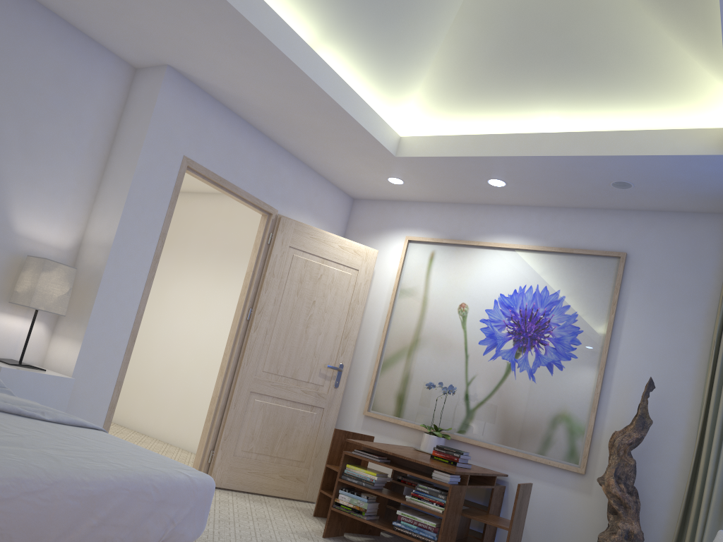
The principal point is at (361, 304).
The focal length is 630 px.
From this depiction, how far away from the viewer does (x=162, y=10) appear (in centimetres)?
313

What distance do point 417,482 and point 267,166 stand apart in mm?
2475

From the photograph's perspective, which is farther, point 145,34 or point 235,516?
point 235,516

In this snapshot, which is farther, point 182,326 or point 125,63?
point 182,326

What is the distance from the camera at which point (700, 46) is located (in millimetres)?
3020

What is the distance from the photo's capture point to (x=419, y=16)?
11.7 feet

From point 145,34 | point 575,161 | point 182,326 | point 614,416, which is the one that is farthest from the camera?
point 182,326

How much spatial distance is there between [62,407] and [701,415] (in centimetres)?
354

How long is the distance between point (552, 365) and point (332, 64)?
239cm

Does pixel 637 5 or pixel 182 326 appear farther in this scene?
pixel 182 326

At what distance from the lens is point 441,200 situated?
193 inches

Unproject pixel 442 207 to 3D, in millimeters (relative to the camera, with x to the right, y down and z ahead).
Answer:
(641, -774, 4961)

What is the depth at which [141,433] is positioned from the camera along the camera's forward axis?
20.0 ft

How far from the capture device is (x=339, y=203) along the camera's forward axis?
529 cm

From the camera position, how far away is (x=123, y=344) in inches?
146

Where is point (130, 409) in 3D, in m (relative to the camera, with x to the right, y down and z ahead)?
(-2.31, 1.05, 6.27)

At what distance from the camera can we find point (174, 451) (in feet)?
18.1

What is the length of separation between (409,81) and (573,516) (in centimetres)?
294

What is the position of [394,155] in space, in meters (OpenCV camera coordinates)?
(0.22, -1.01, 4.26)

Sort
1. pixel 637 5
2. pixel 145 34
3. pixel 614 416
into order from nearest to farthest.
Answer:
pixel 637 5, pixel 145 34, pixel 614 416

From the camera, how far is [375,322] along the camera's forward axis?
502 cm

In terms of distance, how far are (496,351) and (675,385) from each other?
1.15 metres

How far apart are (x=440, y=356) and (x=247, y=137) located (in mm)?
2086
